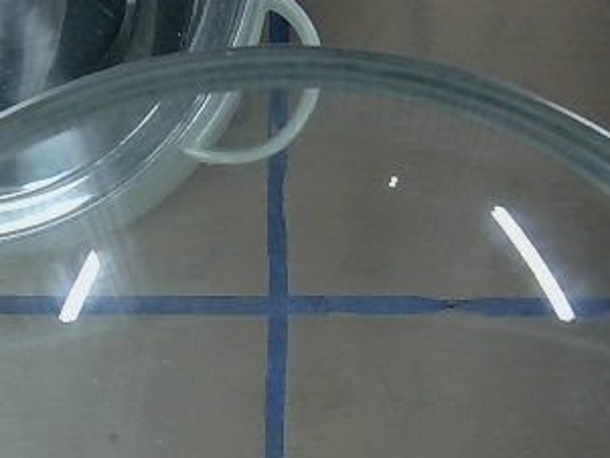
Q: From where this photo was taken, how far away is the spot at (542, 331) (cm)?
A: 50.7 centimetres
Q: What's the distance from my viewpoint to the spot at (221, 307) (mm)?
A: 493 millimetres
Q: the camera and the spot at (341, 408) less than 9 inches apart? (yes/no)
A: no
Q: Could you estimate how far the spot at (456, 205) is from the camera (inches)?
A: 19.8 inches
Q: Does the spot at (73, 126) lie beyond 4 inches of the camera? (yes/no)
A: yes
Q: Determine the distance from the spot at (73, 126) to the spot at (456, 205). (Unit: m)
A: 0.323 metres
